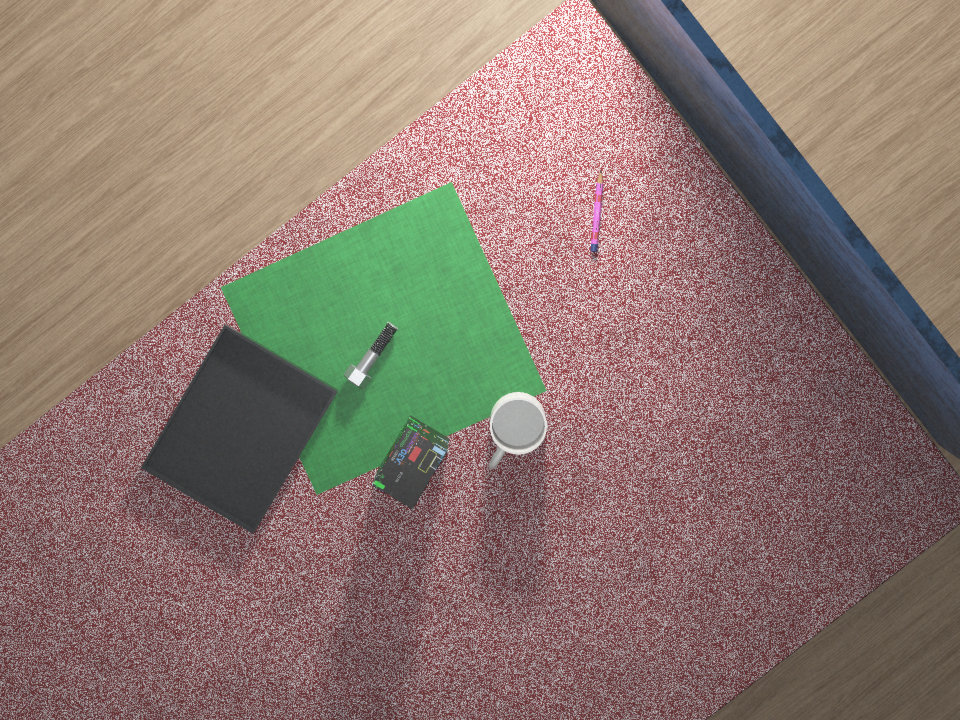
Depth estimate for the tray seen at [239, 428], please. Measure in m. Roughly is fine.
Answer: 4.0 meters
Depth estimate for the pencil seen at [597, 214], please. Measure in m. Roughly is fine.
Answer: 3.9 meters
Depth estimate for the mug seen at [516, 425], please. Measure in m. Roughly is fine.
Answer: 4.0 meters
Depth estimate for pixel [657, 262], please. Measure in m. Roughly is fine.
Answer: 3.9 meters
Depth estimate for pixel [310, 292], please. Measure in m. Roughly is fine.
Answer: 3.9 meters
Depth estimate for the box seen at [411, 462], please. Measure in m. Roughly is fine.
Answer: 3.8 meters
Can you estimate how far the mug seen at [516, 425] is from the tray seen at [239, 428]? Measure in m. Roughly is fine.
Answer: 0.4 meters
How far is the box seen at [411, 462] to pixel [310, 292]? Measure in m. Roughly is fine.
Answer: 0.3 meters
